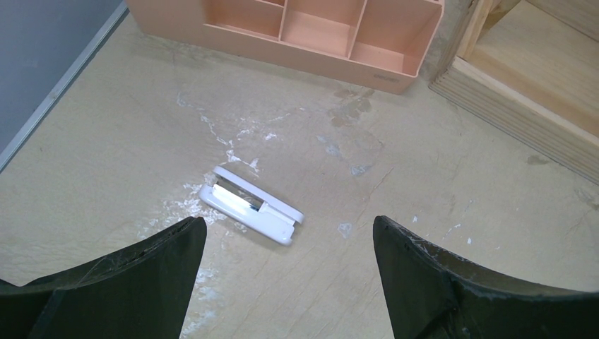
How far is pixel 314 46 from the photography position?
35.6 cm

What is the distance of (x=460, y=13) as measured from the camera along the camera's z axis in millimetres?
431

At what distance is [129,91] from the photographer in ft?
1.099

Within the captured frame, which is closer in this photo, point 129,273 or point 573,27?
point 129,273

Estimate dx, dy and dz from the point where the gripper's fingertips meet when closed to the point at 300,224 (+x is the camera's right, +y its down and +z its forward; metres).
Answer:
(0.004, 0.031, 0.181)

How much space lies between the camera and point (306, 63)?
1.167ft

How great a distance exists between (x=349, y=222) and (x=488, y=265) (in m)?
0.174

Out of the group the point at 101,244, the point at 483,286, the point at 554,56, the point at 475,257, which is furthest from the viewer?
the point at 554,56

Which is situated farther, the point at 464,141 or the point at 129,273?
the point at 464,141

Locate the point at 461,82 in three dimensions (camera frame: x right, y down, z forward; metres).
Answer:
(0.189, -0.107, 0.361)

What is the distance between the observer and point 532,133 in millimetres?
375

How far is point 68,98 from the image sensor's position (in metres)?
0.324

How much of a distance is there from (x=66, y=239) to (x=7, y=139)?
12.5cm

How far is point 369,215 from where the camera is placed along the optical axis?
0.344 m

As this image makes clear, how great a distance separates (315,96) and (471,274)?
0.315m

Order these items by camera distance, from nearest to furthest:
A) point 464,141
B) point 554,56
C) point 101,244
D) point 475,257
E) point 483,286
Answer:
1. point 483,286
2. point 101,244
3. point 475,257
4. point 464,141
5. point 554,56

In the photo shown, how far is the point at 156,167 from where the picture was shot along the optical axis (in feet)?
1.051

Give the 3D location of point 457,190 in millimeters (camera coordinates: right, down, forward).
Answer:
(187, 22, 367)

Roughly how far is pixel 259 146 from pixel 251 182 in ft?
0.138

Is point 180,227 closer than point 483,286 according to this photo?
No

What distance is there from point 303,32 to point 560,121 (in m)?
0.315

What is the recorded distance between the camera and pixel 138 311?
88mm

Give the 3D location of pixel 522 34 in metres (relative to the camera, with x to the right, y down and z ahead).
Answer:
(0.319, -0.202, 0.438)

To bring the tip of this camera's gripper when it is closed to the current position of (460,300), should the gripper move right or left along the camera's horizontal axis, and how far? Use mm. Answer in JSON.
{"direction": "right", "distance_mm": 43}

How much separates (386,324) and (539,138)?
29.7 cm

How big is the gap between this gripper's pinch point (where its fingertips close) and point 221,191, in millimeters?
167

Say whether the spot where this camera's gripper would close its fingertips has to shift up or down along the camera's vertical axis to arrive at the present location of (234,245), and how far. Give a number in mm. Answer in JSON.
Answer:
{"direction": "down", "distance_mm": 51}
